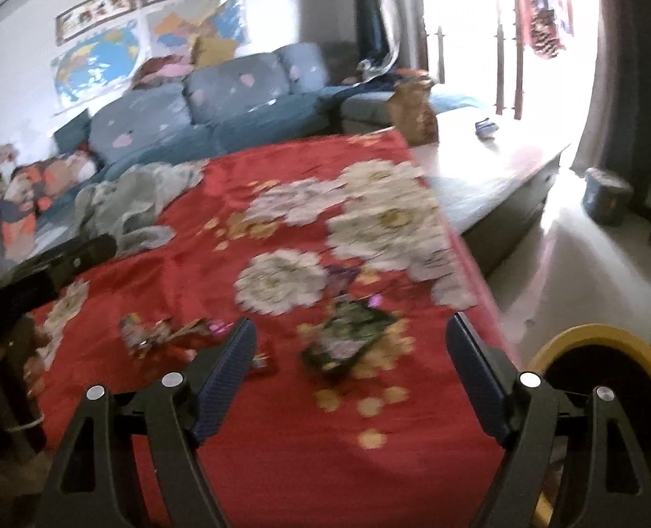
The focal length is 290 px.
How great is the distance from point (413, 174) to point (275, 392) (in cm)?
39.2

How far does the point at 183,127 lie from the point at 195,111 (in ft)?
0.589

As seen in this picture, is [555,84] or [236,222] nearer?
[236,222]

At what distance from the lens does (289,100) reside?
205.9 cm

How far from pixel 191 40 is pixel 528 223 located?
3.101 meters

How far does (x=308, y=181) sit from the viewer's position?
0.513 m

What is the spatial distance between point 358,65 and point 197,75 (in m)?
1.544

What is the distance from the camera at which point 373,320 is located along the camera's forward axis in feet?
0.779

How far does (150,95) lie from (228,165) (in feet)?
7.039

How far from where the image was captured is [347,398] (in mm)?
210

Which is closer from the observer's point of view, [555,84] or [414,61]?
[555,84]

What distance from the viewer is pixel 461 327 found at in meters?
0.094

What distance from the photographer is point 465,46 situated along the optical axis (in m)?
1.786

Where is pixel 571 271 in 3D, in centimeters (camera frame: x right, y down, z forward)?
(103.2, 5.1, 91.8)

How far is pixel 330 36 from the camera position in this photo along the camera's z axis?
8.516 ft

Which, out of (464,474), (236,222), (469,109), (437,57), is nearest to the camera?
(464,474)

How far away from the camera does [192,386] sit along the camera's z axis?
7.2cm

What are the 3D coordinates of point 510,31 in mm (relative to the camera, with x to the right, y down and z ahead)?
(1369, -1760, 1347)

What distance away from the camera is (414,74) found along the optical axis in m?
2.017

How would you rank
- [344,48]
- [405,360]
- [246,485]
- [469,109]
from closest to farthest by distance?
[246,485]
[405,360]
[469,109]
[344,48]

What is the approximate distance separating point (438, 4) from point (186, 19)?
236.0 cm

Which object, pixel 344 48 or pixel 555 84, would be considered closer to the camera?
pixel 555 84

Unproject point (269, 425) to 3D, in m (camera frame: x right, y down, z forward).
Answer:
(-0.045, 0.126, 0.201)
